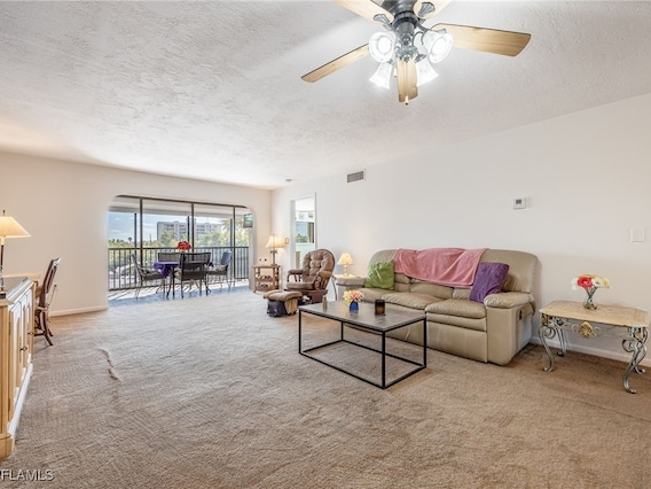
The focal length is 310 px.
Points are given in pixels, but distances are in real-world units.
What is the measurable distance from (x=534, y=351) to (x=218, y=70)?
407cm

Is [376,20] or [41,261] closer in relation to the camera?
[376,20]

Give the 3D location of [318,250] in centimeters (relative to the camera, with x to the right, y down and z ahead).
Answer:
(-13, 12, 612)

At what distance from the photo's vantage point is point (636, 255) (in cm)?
285

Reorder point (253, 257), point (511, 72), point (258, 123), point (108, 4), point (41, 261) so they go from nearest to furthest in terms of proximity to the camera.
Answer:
point (108, 4)
point (511, 72)
point (258, 123)
point (41, 261)
point (253, 257)

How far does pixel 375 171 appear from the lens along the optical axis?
5.40 m

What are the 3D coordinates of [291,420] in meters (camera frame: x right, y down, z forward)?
(-0.22, 1.16, 2.08)

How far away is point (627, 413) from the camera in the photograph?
6.63 ft

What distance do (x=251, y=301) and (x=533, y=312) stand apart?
4843 mm

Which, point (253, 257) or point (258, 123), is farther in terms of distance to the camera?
point (253, 257)

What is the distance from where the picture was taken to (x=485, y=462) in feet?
5.35

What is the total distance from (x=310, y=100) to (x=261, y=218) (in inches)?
206

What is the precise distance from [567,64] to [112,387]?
4430mm

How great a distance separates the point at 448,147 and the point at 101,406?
15.3ft

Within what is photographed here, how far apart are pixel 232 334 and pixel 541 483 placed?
3432mm

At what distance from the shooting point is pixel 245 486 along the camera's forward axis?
5.06 feet

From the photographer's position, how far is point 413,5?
1538 millimetres

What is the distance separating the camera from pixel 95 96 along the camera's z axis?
2994 mm

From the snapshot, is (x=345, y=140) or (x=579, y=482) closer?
(x=579, y=482)

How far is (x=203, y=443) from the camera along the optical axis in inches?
74.0

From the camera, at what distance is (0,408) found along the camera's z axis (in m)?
1.85

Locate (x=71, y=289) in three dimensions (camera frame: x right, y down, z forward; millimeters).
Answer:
(-4207, 754, 5448)

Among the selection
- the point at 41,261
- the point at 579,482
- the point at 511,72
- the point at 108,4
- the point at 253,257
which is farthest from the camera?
the point at 253,257
